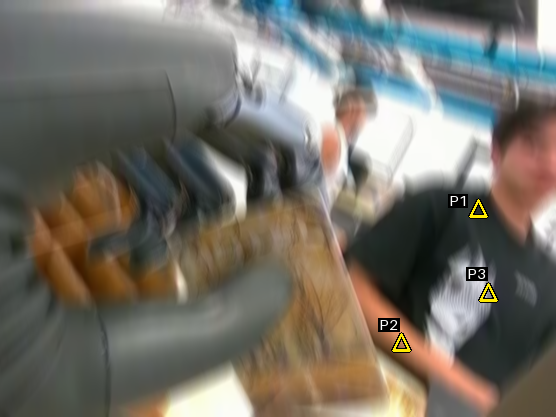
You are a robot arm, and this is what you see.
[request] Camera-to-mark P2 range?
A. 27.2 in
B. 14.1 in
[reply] A
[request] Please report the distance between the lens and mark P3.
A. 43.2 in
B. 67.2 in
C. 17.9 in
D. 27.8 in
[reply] D
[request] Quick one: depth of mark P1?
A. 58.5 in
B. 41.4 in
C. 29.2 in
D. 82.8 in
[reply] C
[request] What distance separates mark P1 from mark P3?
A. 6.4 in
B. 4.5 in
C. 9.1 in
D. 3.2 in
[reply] A
